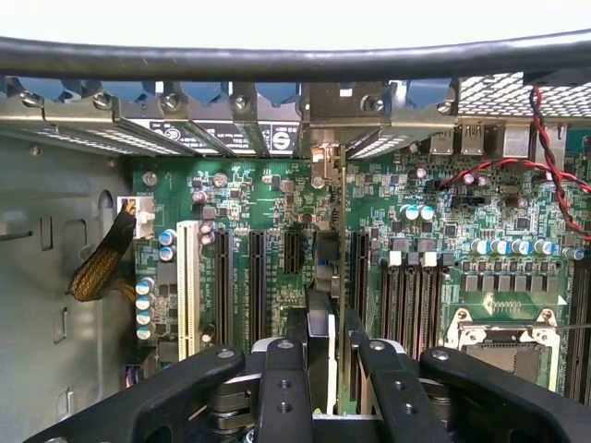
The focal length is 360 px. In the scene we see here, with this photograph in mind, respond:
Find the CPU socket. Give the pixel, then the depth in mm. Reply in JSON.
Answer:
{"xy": [503, 337], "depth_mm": 229}

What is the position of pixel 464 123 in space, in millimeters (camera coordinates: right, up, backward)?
(92, 55, -195)

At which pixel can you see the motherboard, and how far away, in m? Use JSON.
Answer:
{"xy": [269, 208], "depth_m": 0.220}

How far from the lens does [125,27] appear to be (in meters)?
0.06

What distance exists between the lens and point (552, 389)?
234 millimetres

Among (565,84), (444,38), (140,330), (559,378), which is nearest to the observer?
(444,38)

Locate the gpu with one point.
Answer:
(343, 240)

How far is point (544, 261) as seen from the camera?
22.7 cm

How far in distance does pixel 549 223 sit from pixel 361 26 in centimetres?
22.1

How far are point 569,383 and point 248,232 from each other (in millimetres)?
229

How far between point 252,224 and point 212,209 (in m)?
0.03

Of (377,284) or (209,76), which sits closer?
(209,76)

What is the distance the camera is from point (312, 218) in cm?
22.1

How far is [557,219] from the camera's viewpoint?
0.740 ft

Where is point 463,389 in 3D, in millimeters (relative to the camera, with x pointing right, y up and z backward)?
(44, -43, -94)

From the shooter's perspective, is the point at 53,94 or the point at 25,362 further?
the point at 25,362

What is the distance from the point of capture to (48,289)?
154 mm

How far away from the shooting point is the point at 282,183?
0.22 m

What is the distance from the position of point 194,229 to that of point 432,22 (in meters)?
0.17

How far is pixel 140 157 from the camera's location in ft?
0.71
